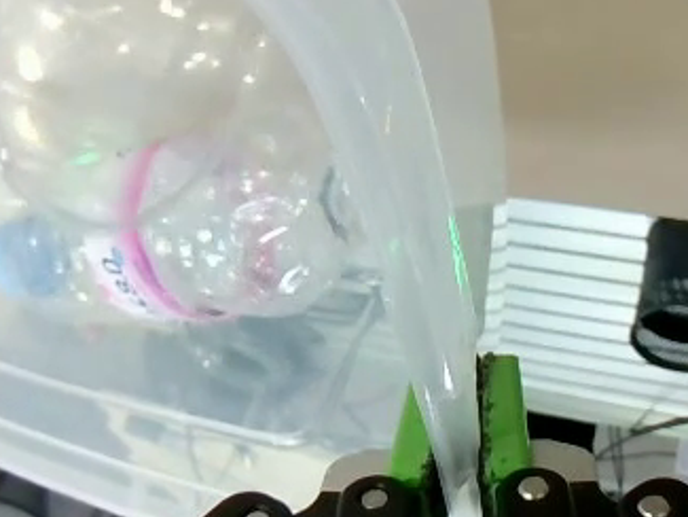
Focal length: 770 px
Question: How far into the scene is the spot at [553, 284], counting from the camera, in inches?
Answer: About 26.6 in

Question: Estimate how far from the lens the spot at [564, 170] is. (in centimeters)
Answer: About 38.1 cm

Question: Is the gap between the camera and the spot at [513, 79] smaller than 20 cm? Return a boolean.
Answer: False

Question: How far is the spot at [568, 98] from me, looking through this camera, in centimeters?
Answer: About 34.5 cm

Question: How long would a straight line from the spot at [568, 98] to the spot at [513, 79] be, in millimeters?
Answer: About 28 mm

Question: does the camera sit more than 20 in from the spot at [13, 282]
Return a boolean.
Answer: False

